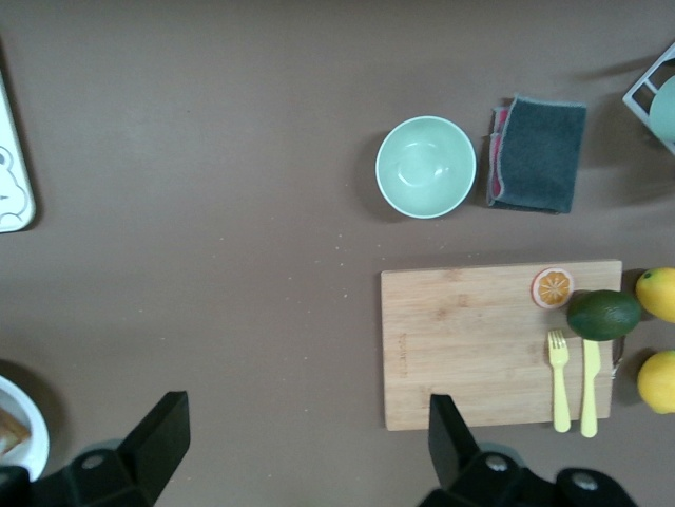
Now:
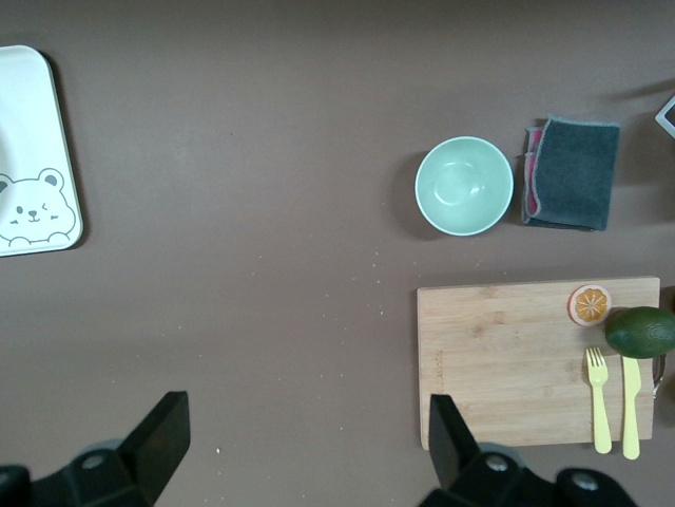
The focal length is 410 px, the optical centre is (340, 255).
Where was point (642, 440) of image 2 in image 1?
[600, 419]
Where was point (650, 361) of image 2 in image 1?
[610, 343]
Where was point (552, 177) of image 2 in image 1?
[517, 159]
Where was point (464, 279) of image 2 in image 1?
[428, 262]
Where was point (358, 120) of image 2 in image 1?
[319, 98]
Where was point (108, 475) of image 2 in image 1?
on the gripper
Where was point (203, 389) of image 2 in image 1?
[167, 373]
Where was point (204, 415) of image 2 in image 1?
hidden
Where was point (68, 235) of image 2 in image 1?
[19, 216]
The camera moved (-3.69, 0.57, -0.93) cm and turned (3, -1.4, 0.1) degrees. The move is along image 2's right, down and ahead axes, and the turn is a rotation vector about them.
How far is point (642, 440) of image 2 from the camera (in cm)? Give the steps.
In image 1: (600, 419)
Lens distortion: small
Without the rotation = (600, 419) rotated by (-3, 1.4, -0.1) degrees = (621, 447)
Parallax in x = 621 − 642 = -21 px
Pixels from centre = 621 − 340 = 281 px
Depth = (focal length × move right − pixels from centre × move ahead) / parallax = (410 × (-3.69) − 281 × (-0.93)) / (-21) = (-1512.9 − (-261.33)) / (-21) = -1251.57 / (-21) = 59.6 cm
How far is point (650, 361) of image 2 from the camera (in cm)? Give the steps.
In image 1: (610, 343)
Lens distortion: small
Without the rotation = (610, 343) rotated by (-3, 1.4, -0.1) degrees = (628, 367)
Parallax in x = 628 − 650 = -22 px
Pixels from centre = 628 − 340 = 288 px
Depth = (focal length × move right − pixels from centre × move ahead) / parallax = (410 × (-3.69) − 288 × (-0.93)) / (-22) = (-1512.9 − (-267.84)) / (-22) = -1245.06 / (-22) = 56.6 cm
